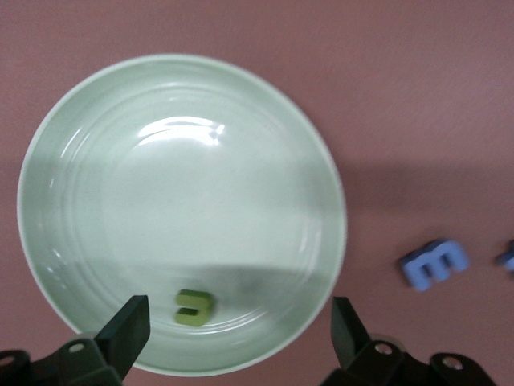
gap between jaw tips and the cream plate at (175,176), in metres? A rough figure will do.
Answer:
0.10 metres
